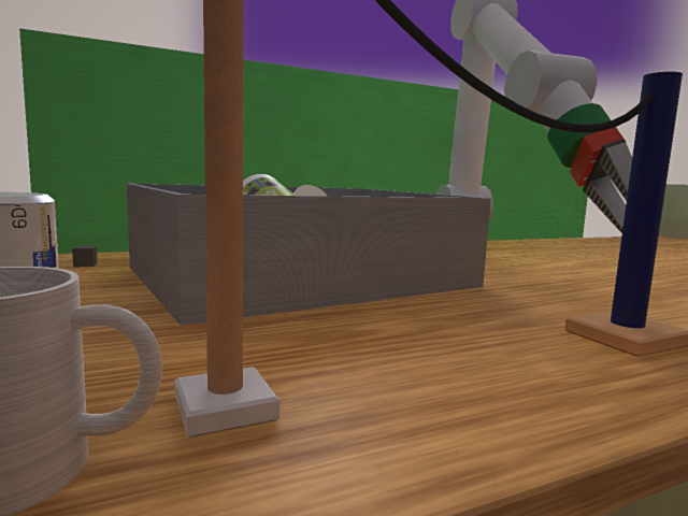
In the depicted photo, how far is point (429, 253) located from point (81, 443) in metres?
0.44

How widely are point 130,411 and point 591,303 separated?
53.9cm

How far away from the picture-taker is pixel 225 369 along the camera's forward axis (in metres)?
0.28

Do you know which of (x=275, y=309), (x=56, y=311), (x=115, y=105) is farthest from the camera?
(x=115, y=105)

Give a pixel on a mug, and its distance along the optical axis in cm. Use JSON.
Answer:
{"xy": [56, 382], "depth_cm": 20.6}

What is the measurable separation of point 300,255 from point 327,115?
0.80 metres

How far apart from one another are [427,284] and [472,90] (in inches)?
16.51

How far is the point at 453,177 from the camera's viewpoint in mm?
885

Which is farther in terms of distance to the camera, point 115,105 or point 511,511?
point 115,105

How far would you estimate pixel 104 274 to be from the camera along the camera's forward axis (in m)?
0.64

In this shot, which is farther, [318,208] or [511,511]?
[318,208]

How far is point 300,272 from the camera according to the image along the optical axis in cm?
50.2

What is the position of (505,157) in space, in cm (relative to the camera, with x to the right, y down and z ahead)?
(49.8, -30.9, 148.3)

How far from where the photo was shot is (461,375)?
0.35m

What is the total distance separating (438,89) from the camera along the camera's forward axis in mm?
1338

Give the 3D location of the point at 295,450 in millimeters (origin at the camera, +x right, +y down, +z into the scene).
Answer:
(-25, 100, 250)

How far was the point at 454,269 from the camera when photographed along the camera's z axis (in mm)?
620

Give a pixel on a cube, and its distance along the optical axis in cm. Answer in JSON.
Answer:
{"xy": [84, 256], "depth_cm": 68.6}

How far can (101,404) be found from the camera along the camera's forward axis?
291mm
